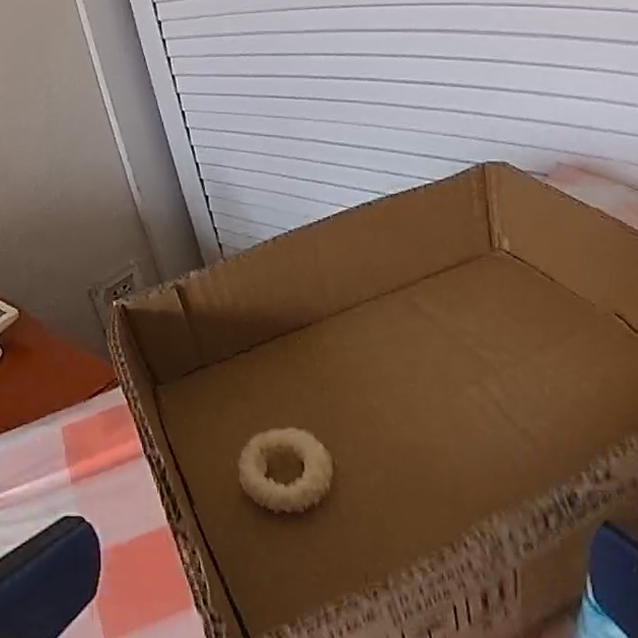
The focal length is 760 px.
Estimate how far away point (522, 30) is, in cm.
56.4
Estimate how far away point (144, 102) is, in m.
0.955
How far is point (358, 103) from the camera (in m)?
0.733
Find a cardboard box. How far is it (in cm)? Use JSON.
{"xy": [513, 371], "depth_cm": 38.5}
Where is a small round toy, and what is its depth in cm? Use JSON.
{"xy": [282, 463], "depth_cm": 34.4}
